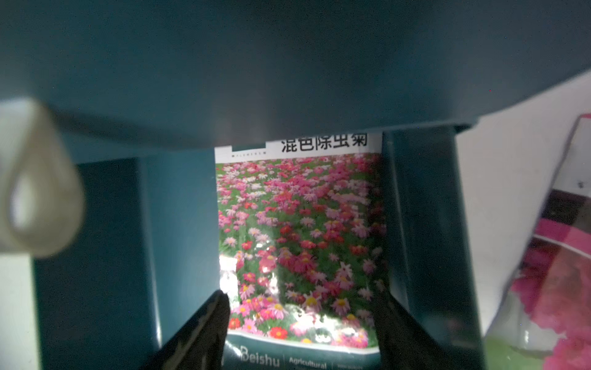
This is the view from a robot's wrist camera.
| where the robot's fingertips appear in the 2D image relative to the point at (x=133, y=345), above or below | above |
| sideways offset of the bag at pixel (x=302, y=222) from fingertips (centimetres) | 0.4 to the right |
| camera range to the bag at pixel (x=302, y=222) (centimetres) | 13.6 |
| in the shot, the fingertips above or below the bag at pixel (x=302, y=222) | below |
